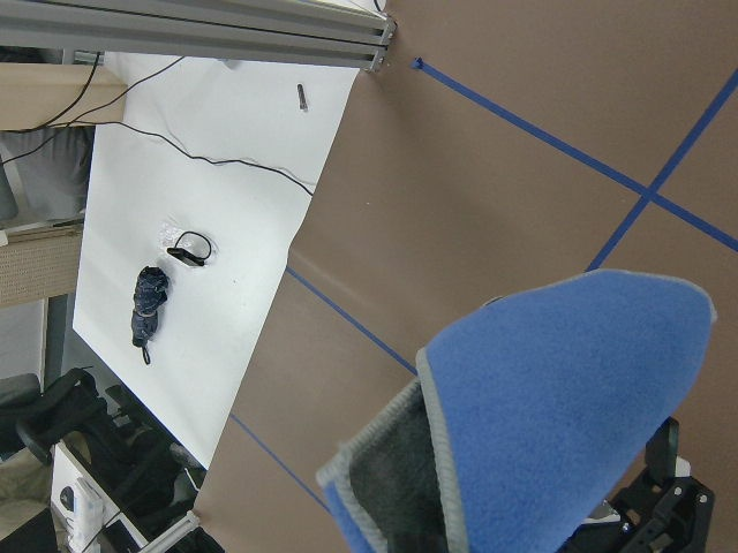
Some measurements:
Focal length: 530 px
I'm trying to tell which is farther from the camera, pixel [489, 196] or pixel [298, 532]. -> pixel [298, 532]
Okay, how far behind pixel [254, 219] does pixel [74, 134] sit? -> ~26.1 cm
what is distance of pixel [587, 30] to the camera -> ~57.6 cm
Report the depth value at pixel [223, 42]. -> ~48.3 cm
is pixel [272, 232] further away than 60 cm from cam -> yes
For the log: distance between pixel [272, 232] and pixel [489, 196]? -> ~50.7 cm
